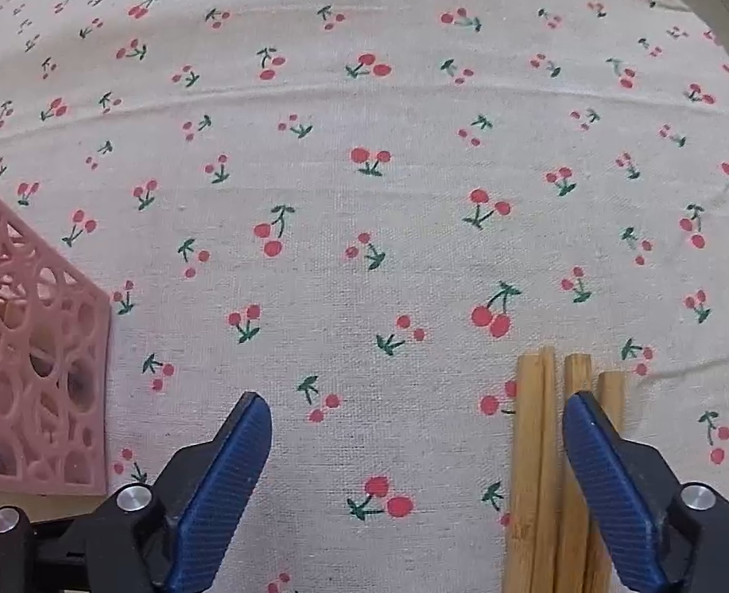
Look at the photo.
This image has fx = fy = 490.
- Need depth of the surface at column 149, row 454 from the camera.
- Around 5.4 in
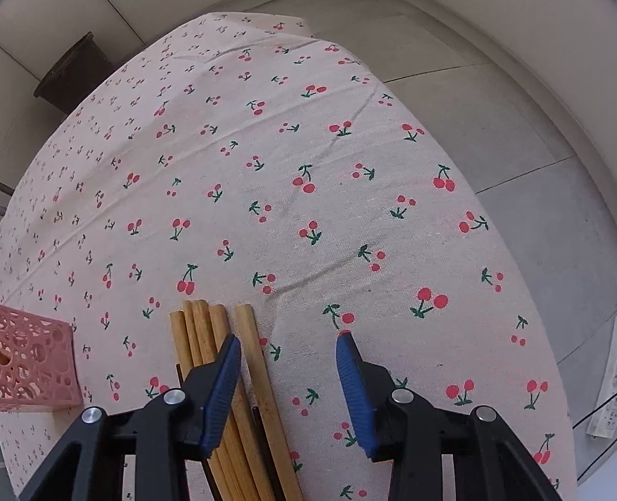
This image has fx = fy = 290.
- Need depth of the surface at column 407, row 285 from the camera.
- Around 4.9 in
